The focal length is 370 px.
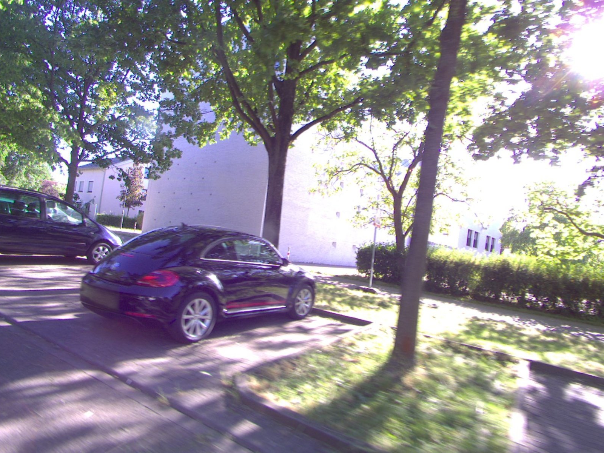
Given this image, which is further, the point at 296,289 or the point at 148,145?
the point at 148,145

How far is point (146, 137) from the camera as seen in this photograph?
1944 cm

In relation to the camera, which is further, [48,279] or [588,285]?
[588,285]

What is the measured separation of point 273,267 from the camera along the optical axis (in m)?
6.20

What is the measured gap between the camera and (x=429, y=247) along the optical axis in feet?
14.2

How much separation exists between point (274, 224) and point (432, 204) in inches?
278

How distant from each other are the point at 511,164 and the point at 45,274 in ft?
31.3

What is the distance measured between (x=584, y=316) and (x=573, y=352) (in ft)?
25.9

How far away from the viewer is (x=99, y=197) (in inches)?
1888

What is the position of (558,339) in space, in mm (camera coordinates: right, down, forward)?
(5832, 2477, 8276)

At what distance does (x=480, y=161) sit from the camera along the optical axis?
635 centimetres

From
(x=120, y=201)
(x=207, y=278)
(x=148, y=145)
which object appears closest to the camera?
(x=207, y=278)

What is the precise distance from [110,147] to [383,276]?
51.2ft

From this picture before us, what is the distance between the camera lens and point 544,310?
1414 cm

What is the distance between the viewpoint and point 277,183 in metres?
11.0

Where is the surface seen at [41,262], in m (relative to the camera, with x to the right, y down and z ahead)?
(-6.69, 0.91, 9.73)

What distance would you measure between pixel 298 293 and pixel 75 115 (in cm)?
1701

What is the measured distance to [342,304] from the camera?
877 centimetres

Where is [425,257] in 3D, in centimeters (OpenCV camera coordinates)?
(143, 35, 427)

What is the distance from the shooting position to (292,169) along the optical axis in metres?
24.2

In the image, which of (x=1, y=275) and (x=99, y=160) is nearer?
(x=1, y=275)

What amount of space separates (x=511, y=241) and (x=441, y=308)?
133 feet

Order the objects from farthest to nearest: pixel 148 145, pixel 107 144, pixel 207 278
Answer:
pixel 107 144 → pixel 148 145 → pixel 207 278
